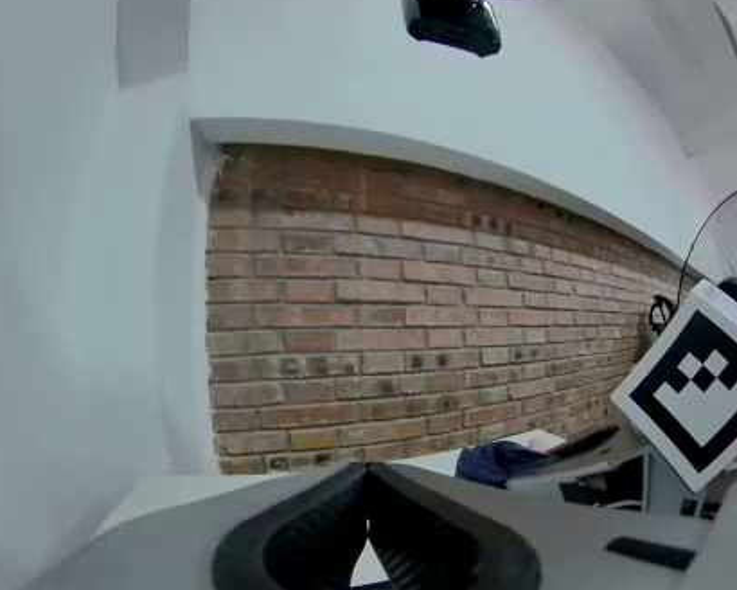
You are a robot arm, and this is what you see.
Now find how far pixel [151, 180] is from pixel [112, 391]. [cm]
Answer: around 34.4 cm
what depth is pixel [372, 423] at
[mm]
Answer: around 629 mm
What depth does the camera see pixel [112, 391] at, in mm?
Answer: around 305 mm
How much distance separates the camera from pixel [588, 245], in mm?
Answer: around 986 mm
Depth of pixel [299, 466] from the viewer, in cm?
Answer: around 56.2 cm
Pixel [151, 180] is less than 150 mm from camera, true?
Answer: no
